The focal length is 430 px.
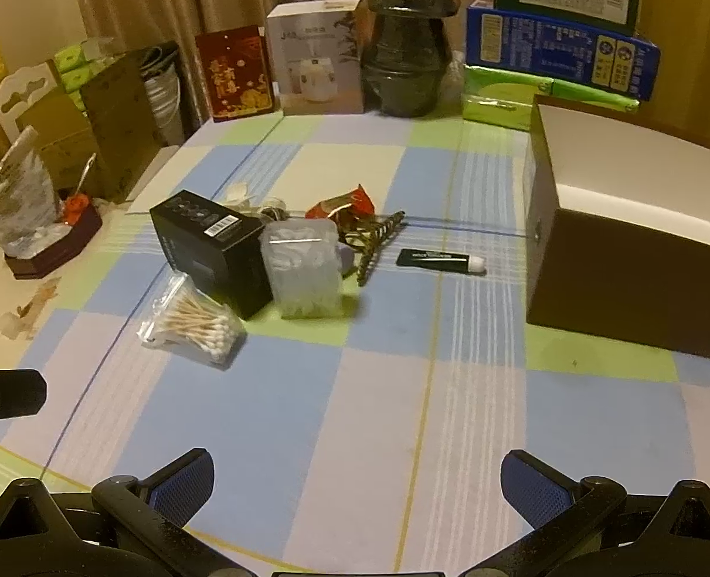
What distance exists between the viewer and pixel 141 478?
0.876 ft

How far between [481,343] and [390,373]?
0.077m

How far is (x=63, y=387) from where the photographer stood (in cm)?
32.9

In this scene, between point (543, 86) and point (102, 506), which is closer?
point (102, 506)

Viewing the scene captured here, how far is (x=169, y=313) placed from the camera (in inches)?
13.95

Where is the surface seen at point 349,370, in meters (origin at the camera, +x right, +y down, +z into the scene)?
(-0.004, 0.062, 0.326)

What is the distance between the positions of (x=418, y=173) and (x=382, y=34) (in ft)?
0.771

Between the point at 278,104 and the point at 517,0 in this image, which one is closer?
the point at 517,0

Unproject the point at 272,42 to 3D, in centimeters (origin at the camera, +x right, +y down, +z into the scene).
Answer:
(-12.2, -37.7, 58.3)

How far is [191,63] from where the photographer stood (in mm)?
1457

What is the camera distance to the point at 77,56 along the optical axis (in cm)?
106.5

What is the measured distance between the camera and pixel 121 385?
328 mm

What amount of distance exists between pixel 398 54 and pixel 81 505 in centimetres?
63.1

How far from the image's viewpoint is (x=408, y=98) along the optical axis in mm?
609

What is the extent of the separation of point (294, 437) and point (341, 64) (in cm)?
54.0

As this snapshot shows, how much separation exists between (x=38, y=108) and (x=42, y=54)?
0.765 metres

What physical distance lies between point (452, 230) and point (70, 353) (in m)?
0.402

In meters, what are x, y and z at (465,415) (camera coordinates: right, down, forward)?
(0.078, 0.087, 0.291)

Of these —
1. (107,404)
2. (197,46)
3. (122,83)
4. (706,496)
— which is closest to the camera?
(706,496)

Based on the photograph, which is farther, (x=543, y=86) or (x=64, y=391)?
(x=543, y=86)

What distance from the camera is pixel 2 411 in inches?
4.81

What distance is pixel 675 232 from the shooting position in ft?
1.392

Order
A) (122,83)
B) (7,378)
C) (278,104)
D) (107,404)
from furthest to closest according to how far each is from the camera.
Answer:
(122,83), (278,104), (107,404), (7,378)
